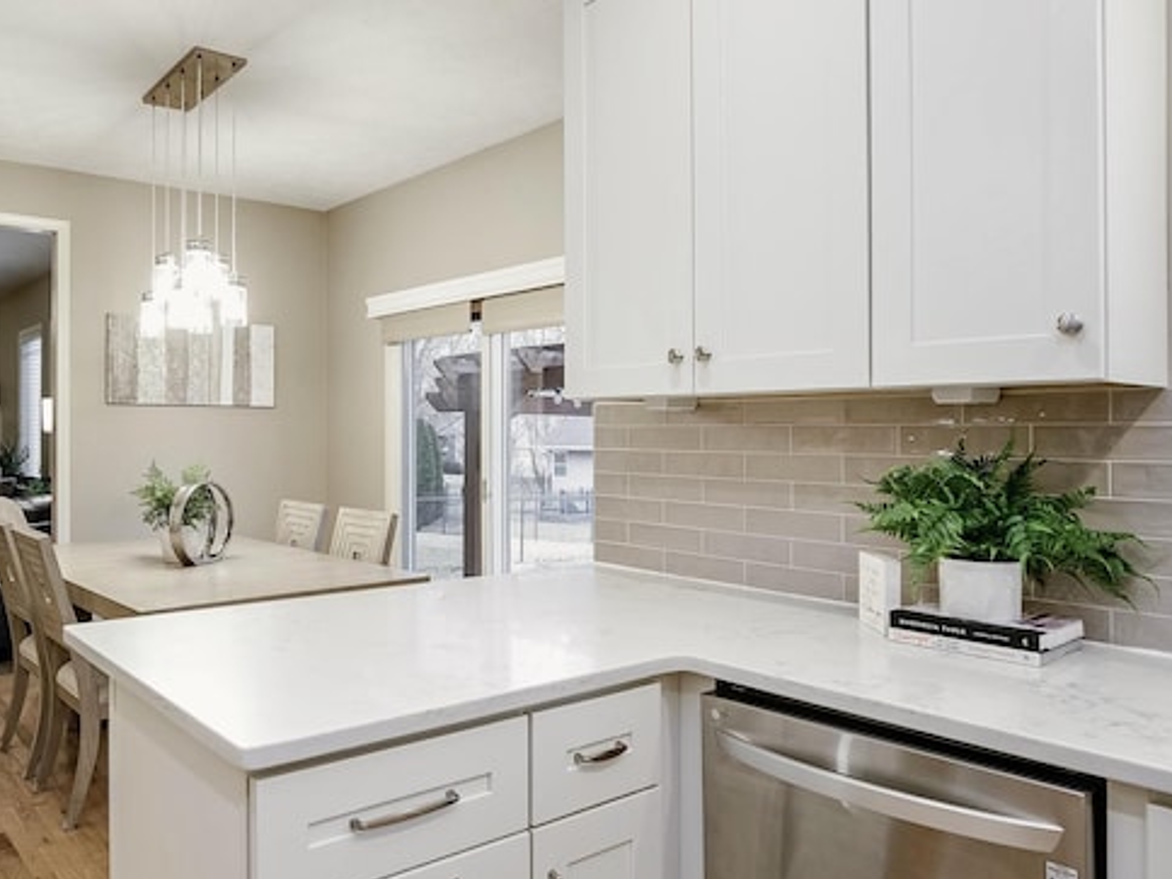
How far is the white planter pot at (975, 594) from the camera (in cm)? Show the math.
Edge pixels: (938, 590), (1022, 590)
Real span ~ 13.8 cm
Span in the image = 1022 - 938 = 84 px
Focal length ~ 950 px
Distance from the camera = focal length * real span / span in the image = 950 * 13.8 / 84 = 156.1 cm
